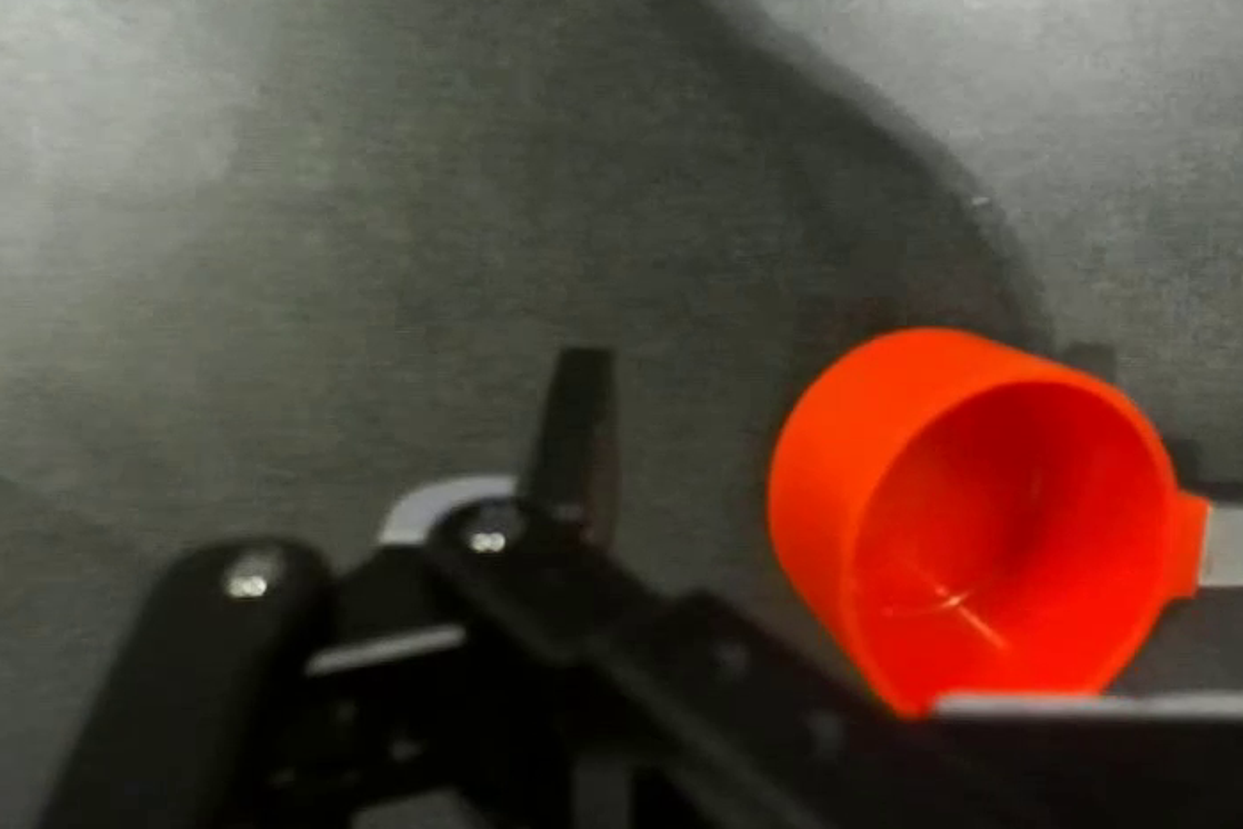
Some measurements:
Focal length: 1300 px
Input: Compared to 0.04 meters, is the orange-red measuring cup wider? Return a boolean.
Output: true
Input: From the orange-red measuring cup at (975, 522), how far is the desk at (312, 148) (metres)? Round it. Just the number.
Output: 0.12
